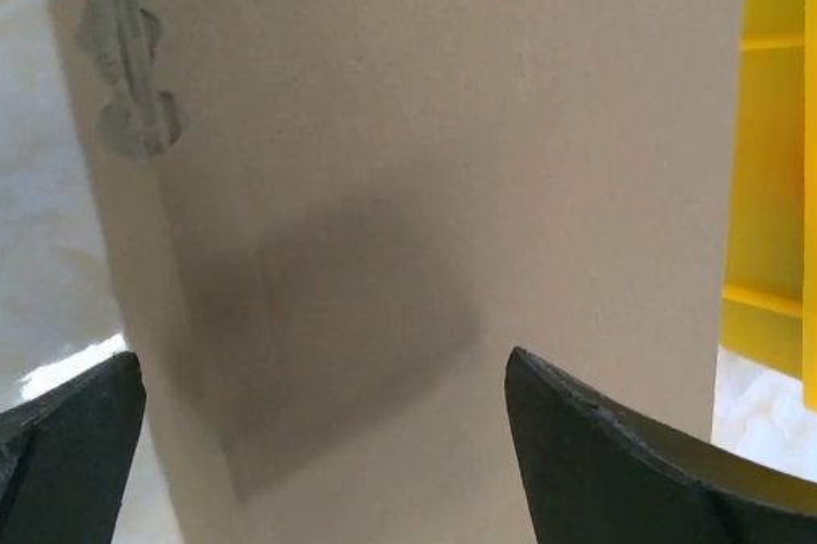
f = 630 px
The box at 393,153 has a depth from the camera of 13 centimeters.
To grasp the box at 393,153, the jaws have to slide right.
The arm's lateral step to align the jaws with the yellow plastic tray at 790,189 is 19 centimeters right.
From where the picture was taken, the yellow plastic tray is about 26 centimeters away.
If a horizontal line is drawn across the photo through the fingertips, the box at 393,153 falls above it.
